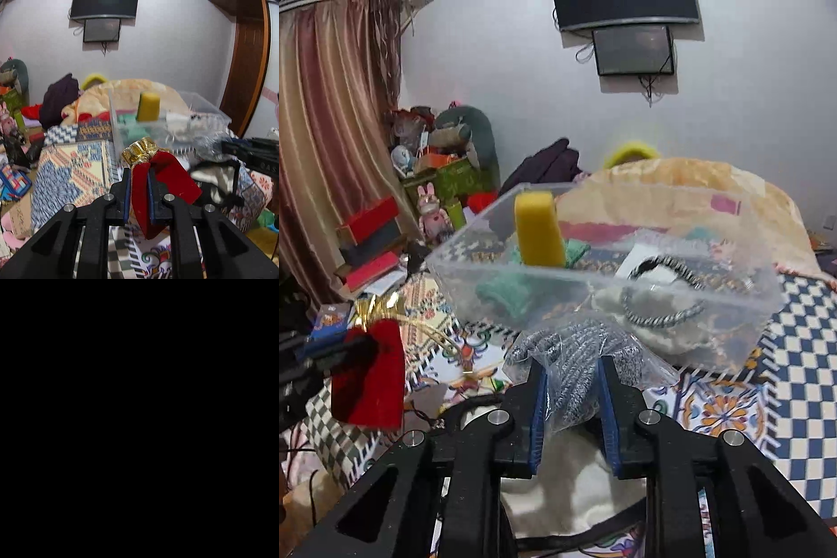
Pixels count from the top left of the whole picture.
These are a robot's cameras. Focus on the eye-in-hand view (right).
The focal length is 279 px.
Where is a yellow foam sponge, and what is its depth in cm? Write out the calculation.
Pixel: (540, 234)
Opposite edges: (517, 234), (558, 226)
Size in pixels = √((558 − 517)² + (234 − 226)²) = 42 px
Real size ≈ 3.5 cm
Depth = focal length × real size / size in pixels = 279 × 3.5 / 42 = 23.2 cm
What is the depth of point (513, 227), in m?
0.30
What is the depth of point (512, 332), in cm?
24.0
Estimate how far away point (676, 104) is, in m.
1.11
